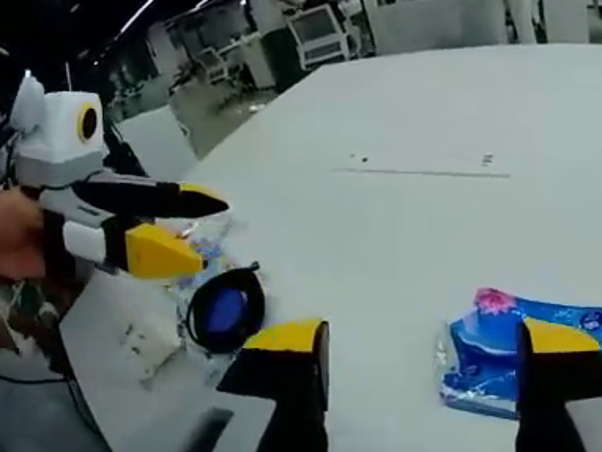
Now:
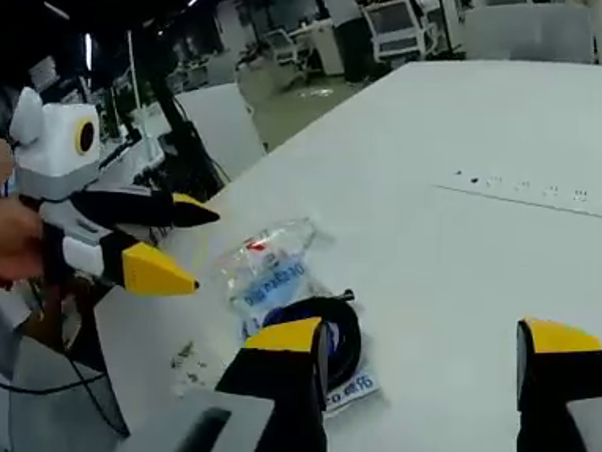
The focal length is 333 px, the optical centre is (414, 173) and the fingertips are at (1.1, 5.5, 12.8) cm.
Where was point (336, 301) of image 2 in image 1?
[244, 271]
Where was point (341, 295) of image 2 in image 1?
[247, 266]
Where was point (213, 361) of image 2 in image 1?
[152, 335]
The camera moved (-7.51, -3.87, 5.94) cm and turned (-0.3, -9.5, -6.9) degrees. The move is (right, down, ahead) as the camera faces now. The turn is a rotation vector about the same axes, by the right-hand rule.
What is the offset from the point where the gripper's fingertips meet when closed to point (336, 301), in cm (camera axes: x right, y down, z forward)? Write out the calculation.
Match in image 1: (244, 271)
Lens distortion: noticeable, but triangulation still works here
Corrected for the turn = (244, 271) rotated by (0.3, 9.5, 6.9) degrees = (299, 246)
Shift in y = 246 - 301 = -55 px
Pixels from centre = 246 - 173 = 73 px
Depth = (focal length * move down - pixels from centre * move ahead) / shift = (333 * (-3.87) - 73 * 5.94) / (-55) = (-1288.71 - 433.62) / (-55) = -1722.33 / (-55) = 31.3 cm
Right of the camera: about -7.9 cm
Down from the camera: about 13.0 cm
Offset = (right, down, depth) - fingertips = (-7.9, 13.0, 31.3) - (1.1, 5.5, 12.8) = (-9.0, 7.5, 18.5) cm
Between the fingers? no
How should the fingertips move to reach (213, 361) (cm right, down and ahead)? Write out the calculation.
Match in image 1: (152, 335)
Lens distortion: too large to triangulate
Depth by eye: about 23.8 cm
Right of the camera: about -19.4 cm
Down from the camera: about 18.1 cm
Offset = (right, down, depth) - fingertips = (-19.4, 18.1, 23.8) - (1.1, 5.5, 12.8) = (-20.5, 12.6, 11.0) cm
Between the fingers? no
